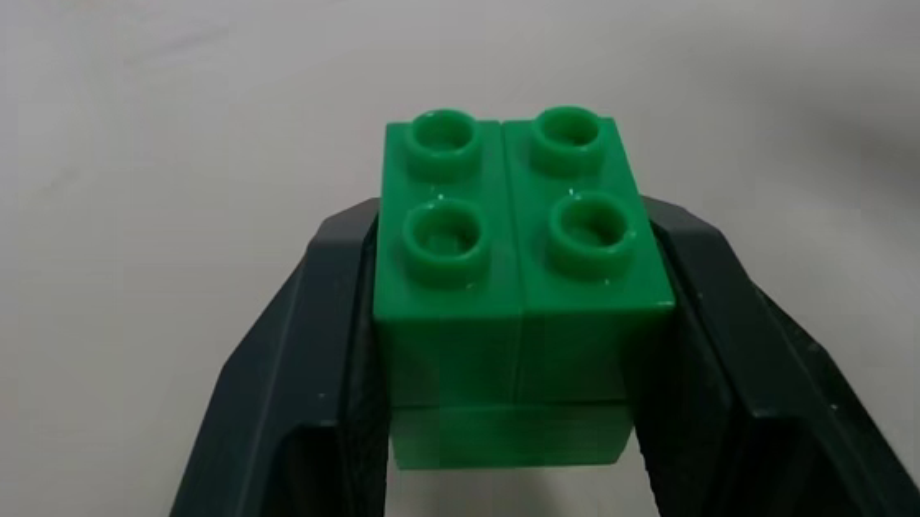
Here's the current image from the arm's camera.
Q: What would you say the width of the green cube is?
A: Approximately 3.1 centimetres
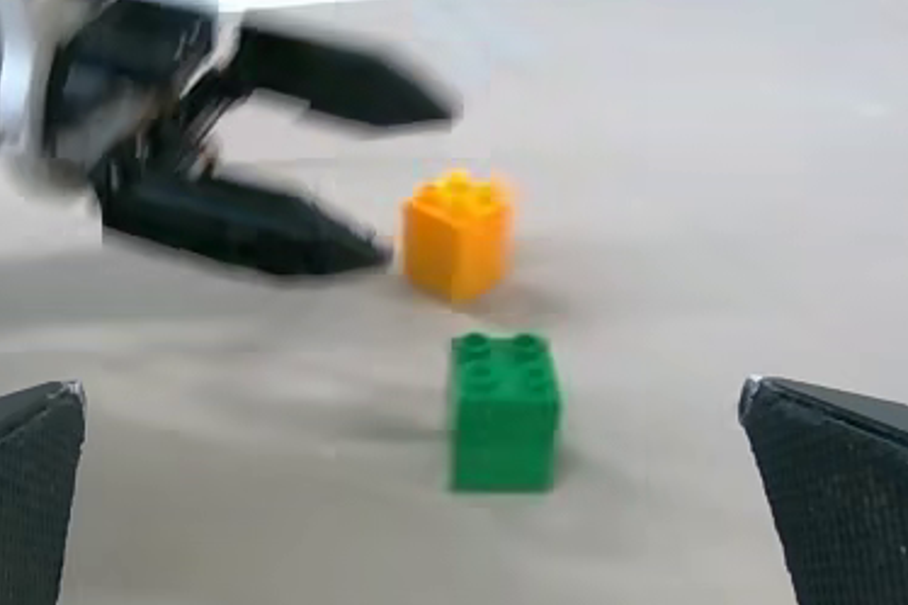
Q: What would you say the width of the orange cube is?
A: Approximately 4.4 centimetres
